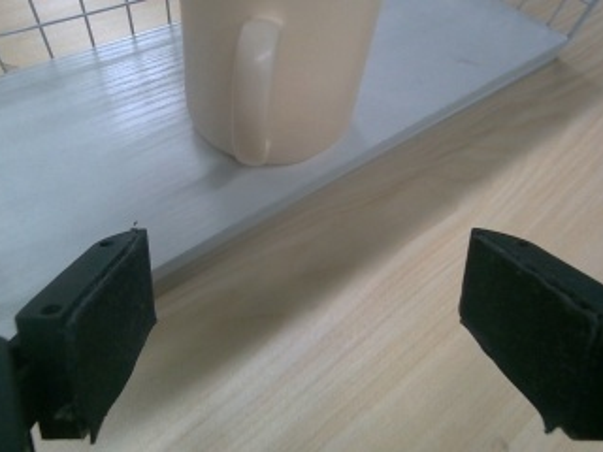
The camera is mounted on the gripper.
the spot at 355,275 observed depth:
191 mm
the spot at 187,328 camera depth:
163 mm
the spot at 526,253-to-spot at 309,104 depth gap:
81 mm
distant one of the spot at 517,70, the spot at 451,268:
the spot at 517,70
